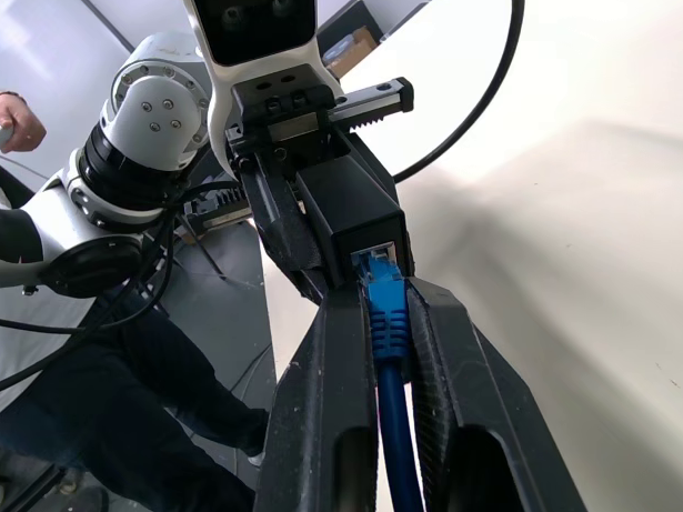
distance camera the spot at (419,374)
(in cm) 7.3 cm
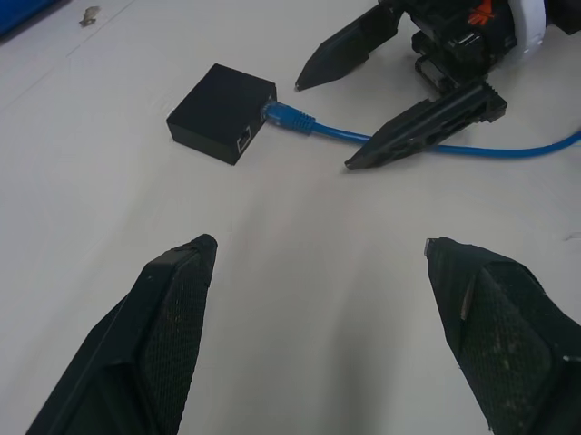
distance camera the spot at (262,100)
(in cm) 21.1 cm
